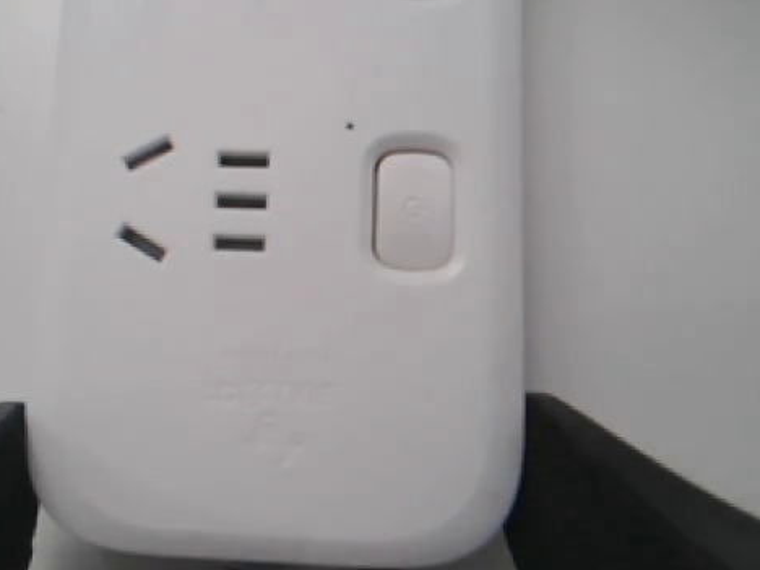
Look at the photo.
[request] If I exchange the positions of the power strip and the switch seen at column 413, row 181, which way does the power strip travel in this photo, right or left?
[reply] right
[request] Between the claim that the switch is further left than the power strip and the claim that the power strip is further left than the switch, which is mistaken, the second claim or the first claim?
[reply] the first claim
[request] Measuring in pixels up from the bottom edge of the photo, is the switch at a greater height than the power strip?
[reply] yes
